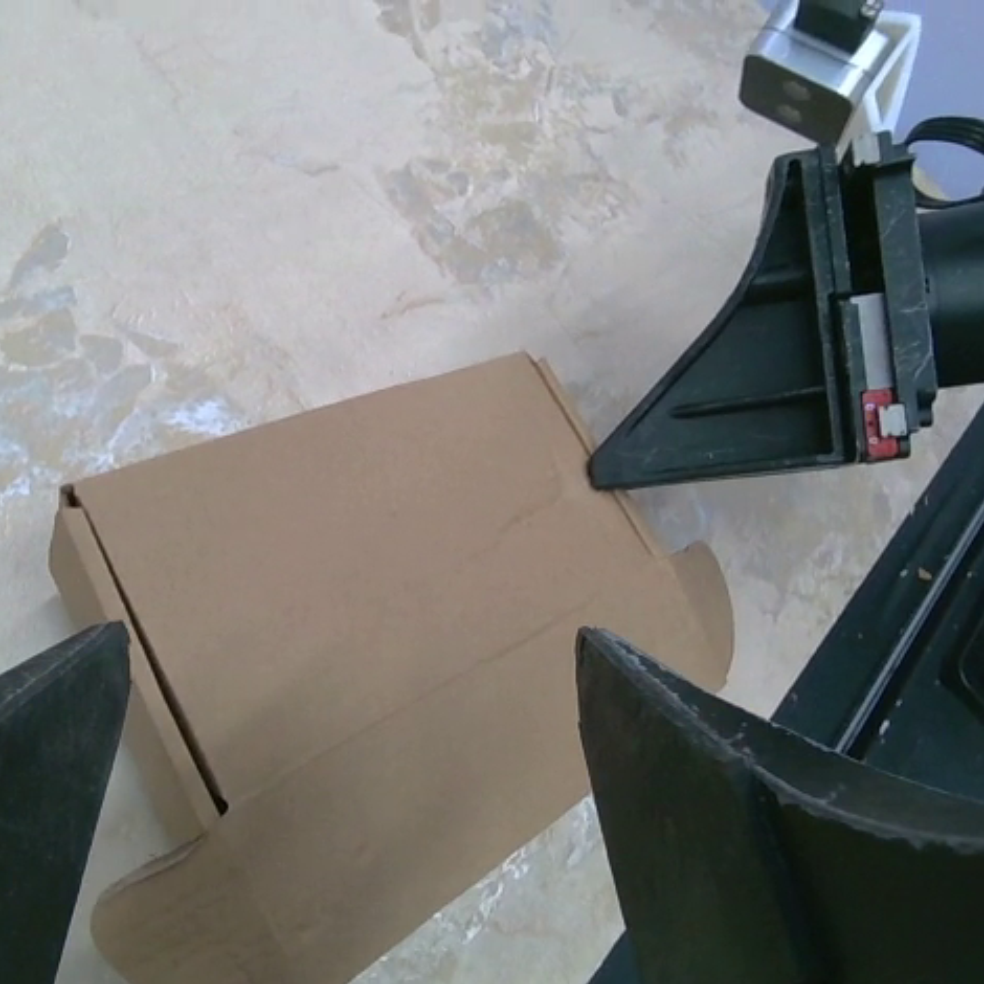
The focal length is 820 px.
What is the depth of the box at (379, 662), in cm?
22.7
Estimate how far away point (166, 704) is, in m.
0.198
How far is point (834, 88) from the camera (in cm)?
26.0
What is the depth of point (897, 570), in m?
0.400
